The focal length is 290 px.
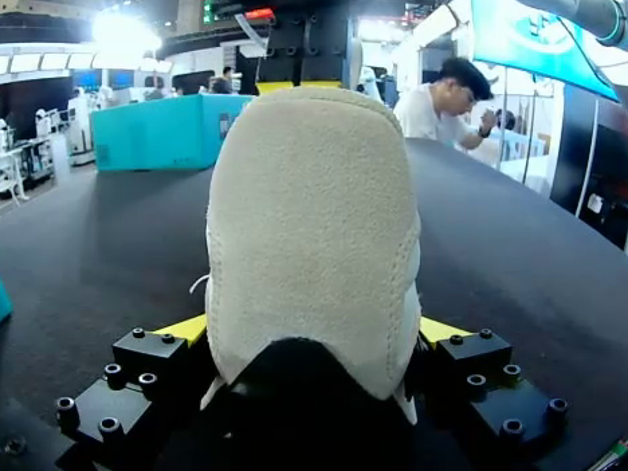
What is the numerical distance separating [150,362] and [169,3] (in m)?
7.325

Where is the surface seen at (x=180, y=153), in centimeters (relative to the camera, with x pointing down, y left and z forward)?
(-14.8, 25.0, 47.2)

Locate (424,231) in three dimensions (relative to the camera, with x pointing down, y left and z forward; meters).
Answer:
(-0.003, -0.114, 0.277)

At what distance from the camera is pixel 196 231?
0.264 m

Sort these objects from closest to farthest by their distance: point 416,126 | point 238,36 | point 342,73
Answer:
point 342,73 → point 416,126 → point 238,36

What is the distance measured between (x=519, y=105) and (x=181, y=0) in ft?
22.661

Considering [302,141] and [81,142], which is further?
[81,142]

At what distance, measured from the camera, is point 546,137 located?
200.5 centimetres

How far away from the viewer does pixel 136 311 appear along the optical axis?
15.4cm

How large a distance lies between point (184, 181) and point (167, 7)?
274.26 inches

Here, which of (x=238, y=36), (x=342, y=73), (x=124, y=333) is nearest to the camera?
(x=342, y=73)

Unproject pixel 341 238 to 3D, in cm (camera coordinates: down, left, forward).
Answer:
(0.1, -0.7, 6.8)

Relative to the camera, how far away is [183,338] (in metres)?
0.080

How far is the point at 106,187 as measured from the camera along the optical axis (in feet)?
1.282

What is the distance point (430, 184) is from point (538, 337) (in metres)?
0.340

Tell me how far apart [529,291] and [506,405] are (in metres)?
0.181

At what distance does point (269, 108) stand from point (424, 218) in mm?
278

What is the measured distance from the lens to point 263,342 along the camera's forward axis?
67 millimetres

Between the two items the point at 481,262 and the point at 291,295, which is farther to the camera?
the point at 481,262

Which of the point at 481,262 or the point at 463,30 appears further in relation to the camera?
the point at 463,30

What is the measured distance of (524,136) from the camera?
2034mm

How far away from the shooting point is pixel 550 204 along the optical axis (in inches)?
14.68

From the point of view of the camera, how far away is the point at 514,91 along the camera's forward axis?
268.8 centimetres
